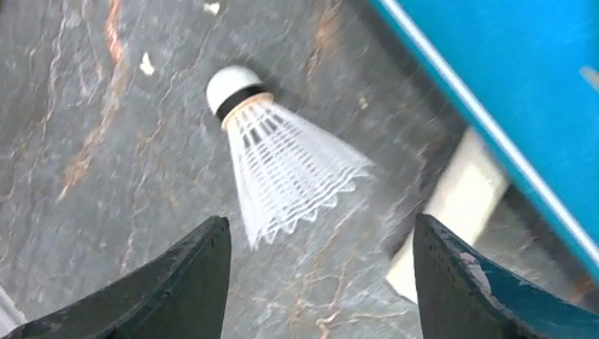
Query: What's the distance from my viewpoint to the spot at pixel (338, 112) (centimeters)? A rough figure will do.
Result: About 25 centimeters.
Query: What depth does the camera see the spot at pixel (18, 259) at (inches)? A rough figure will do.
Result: It's roughly 13 inches from the lens.
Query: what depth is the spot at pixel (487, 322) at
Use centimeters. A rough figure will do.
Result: It's about 8 centimeters away.
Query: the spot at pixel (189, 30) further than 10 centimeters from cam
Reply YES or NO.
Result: YES
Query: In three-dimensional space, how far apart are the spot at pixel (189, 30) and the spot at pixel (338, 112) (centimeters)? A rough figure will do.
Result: Close to 8 centimeters.
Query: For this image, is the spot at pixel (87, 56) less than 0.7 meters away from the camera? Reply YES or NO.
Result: YES
